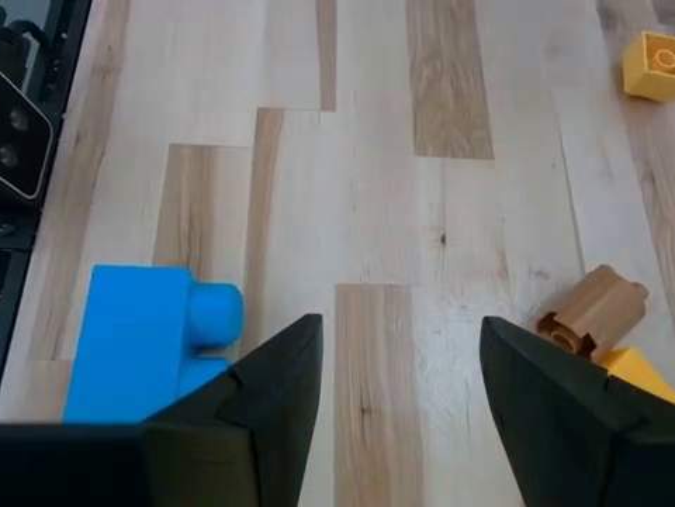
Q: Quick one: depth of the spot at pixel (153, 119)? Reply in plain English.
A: The range from the camera to the spot at pixel (153, 119) is 24.9cm.
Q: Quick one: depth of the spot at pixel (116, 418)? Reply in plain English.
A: The range from the camera to the spot at pixel (116, 418) is 16.8cm.
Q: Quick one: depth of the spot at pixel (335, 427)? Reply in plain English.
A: The range from the camera to the spot at pixel (335, 427) is 20.3cm.
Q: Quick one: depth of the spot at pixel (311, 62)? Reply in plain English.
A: The range from the camera to the spot at pixel (311, 62) is 26.8cm.
